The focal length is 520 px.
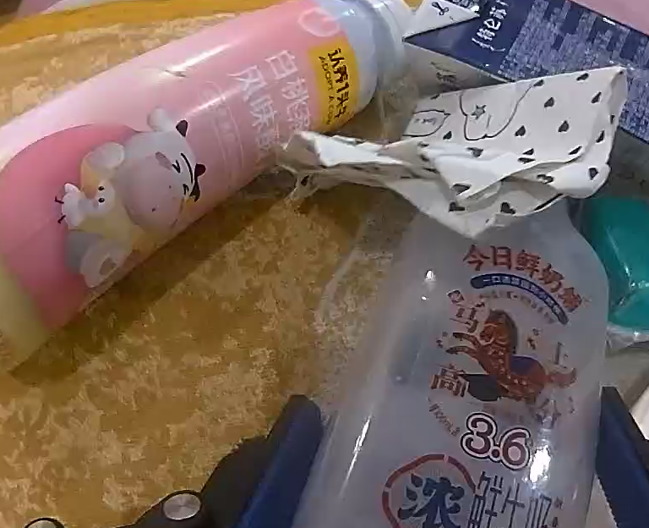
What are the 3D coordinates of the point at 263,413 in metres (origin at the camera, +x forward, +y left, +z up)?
(0.127, 0.017, -0.037)

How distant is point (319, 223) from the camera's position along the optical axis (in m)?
0.162

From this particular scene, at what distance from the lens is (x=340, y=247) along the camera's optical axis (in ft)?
0.518

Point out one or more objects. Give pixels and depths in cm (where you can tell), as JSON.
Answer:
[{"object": "translucent milk bottle", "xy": [457, 457], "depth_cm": 8.2}, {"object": "pink bottle", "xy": [119, 169], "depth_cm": 11.0}, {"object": "blue carton", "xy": [626, 85]}]

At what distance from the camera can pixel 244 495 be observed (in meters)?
0.081

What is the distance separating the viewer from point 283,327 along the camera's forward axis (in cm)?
14.1

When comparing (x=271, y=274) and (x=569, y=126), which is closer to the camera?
(x=569, y=126)

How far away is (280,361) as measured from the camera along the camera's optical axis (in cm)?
13.6

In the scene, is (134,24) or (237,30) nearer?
(237,30)

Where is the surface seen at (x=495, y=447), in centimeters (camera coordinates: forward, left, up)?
(8.3, -2.9, -3.2)

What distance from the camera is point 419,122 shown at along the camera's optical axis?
0.153m

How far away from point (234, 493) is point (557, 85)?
11.9 cm

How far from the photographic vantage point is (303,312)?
0.474ft

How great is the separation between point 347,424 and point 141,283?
0.081 metres

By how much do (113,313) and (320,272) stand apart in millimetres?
61

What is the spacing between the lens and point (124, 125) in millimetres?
111

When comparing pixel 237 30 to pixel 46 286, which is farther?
pixel 237 30

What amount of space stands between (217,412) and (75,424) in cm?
3.9
